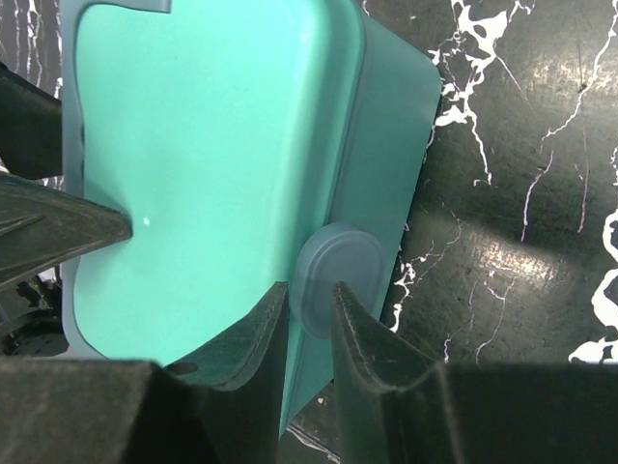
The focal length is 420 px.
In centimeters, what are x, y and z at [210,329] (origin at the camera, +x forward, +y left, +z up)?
(18.3, 4.3, -4.2)

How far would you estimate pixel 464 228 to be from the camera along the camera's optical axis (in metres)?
0.265

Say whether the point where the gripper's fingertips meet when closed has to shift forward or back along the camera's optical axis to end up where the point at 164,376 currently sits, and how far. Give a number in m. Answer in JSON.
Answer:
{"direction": "back", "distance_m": 0.116}

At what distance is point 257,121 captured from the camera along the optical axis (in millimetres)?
153

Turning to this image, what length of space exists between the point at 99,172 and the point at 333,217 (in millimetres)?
117

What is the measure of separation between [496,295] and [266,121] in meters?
0.190

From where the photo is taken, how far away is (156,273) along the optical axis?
193 mm

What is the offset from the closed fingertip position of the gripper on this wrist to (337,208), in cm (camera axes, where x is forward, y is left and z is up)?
(2.7, -1.2, 3.0)

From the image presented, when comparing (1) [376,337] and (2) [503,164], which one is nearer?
(1) [376,337]

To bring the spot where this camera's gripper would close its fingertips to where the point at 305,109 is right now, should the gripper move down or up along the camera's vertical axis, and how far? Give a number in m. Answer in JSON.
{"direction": "up", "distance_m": 0.062}

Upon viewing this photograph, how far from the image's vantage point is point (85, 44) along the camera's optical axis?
0.194 meters

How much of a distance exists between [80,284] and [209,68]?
5.71 inches

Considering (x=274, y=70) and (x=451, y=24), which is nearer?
(x=274, y=70)

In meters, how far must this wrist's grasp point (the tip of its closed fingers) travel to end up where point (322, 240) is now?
0.019

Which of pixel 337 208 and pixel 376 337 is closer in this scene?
pixel 376 337

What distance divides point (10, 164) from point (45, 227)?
0.097 metres

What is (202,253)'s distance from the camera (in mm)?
177

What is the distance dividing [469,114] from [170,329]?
0.207 metres

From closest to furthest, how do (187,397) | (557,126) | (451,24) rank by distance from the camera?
(187,397) → (557,126) → (451,24)

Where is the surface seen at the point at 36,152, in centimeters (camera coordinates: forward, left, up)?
(24.3, 15.8, 4.6)

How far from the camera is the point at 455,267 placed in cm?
27.2

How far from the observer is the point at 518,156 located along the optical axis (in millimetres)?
242

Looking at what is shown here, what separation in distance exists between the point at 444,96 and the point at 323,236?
0.510 feet

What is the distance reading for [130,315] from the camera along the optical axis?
0.687ft

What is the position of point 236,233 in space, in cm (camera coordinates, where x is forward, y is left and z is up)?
(16.6, 2.9, -0.1)

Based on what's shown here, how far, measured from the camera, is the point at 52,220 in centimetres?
17.8

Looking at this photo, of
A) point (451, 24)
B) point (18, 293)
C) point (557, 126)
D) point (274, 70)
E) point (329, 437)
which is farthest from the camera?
point (18, 293)
